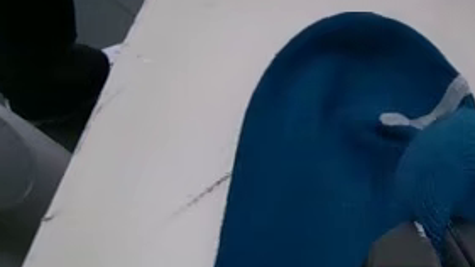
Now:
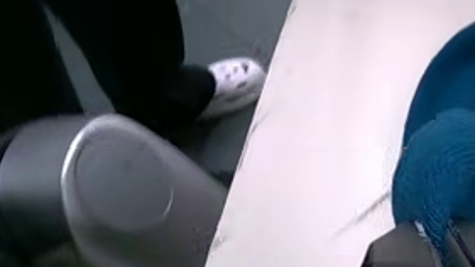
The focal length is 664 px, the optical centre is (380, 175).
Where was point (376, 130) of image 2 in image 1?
[220, 117]
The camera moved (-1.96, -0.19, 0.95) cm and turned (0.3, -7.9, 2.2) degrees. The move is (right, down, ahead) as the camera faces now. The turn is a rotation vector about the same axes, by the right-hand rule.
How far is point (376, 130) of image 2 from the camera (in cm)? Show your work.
In image 1: (220, 117)
Lens distortion: small
Corrected for the turn = (220, 117) rotated by (-0.3, 7.9, -2.2) degrees = (312, 126)
Parallax in x = 312 - 376 = -64 px
Pixels from centre = 312 - 380 = -68 px
Depth = (focal length * move right - pixels from centre * move ahead) / parallax = (664 * (-1.96) - (-68) * 0.95) / (-64) = (-1301.44 - (-64.6)) / (-64) = -1236.84 / (-64) = 19.3 cm
